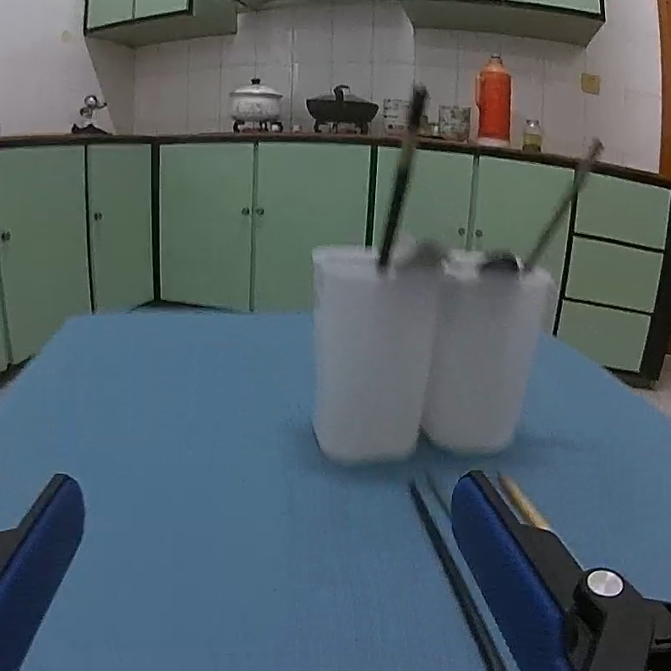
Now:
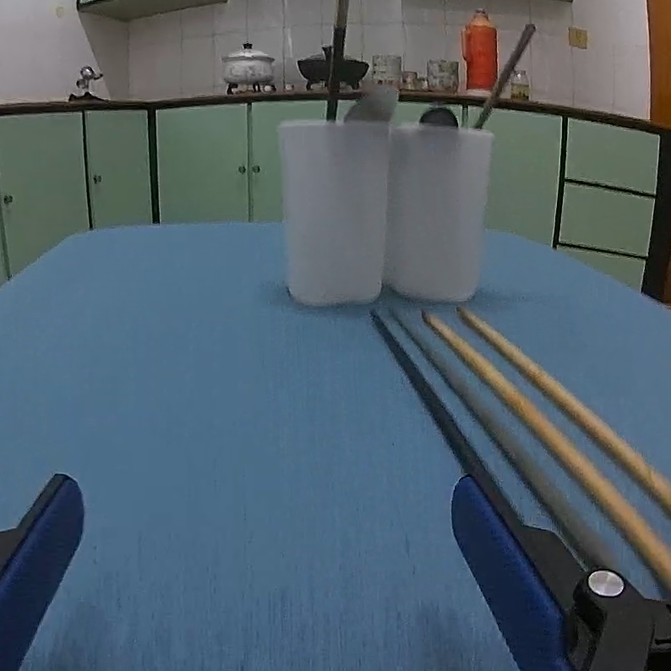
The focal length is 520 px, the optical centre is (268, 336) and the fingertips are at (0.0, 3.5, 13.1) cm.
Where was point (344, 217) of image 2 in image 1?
[386, 376]
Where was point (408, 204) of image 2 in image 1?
[455, 356]
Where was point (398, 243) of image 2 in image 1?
[437, 394]
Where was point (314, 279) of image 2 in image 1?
[346, 432]
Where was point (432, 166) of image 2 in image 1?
[483, 317]
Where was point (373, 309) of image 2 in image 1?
[410, 477]
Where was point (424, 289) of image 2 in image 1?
[460, 438]
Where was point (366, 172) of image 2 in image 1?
[412, 324]
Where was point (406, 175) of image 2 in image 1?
[454, 326]
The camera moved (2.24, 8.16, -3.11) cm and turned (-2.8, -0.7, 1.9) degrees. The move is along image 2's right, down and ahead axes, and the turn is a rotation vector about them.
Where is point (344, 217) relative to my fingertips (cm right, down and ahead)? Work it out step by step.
Same point in image 1: (386, 376)
Lens distortion: small
With the camera's turn undone = (386, 376) rotated by (2.8, 0.7, -1.9) degrees = (393, 347)
Parallax in y = 347 - 217 = 130 px
Pixels from centre = 347 - 336 = 11 px
Depth = (focal length · move down - pixels from centre · move ahead) / parallax = (520 · 8.16 - 11 · (-3.11)) / 130 = (4243.2 - (-34.21)) / 130 = 4277.41 / 130 = 32.9 cm
Right of the camera ≈ 4.9 cm
Down from the camera ≈ -7.7 cm
From the fingertips = (right, down, depth) - fingertips = (4.9, -7.7, 32.9) - (0.0, 3.5, 13.1) = (4.9, -11.2, 19.8) cm
If I closed now, would that point be between the fingertips? no
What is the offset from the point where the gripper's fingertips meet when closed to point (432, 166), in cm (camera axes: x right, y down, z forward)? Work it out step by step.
Same point in image 1: (483, 317)
Lens distortion: too large to triangulate
Depth ≈ 31.6 cm
Right of the camera ≈ 10.7 cm
Down from the camera ≈ -11.1 cm
From the fingertips = (right, down, depth) - fingertips = (10.7, -11.1, 31.6) - (0.0, 3.5, 13.1) = (10.7, -14.6, 18.5) cm
If I closed now, would that point be between the fingertips? no
